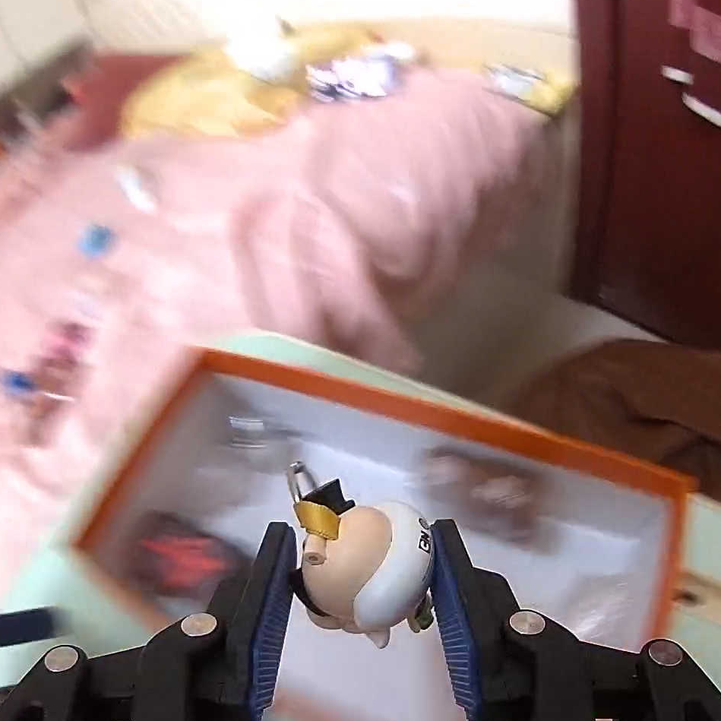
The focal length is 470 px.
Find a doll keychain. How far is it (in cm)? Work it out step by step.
Pixel: (362, 578)
Opposite edges: (302, 556), (431, 550)
Span in pixels = √((431 − 302)² + (556 − 550)²) = 129 px
Physical span ≈ 3.0 cm
Depth = focal length × physical span / span in pixels = 470 × 3.0 / 129 = 10.9 cm
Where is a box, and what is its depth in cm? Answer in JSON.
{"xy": [611, 509], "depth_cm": 18.9}
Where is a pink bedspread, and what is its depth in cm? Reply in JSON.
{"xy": [328, 228], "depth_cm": 46.1}
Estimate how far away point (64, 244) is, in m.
0.676
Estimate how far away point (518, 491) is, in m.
0.189
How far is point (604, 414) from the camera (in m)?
0.574
